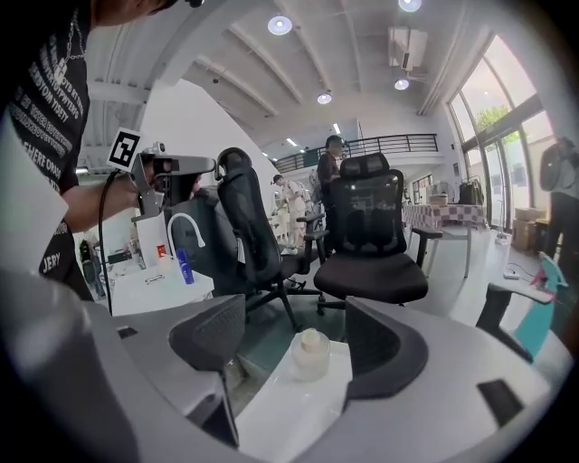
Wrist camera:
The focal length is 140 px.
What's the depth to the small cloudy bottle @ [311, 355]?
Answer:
17.8 centimeters.
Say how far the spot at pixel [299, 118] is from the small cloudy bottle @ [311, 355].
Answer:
773.3 centimeters.
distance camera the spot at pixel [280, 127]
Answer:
602.9 centimeters.
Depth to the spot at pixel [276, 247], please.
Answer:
75.4 centimeters.
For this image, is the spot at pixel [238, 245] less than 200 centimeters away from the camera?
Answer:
Yep.
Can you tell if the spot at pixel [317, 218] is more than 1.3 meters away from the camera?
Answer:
Nope.
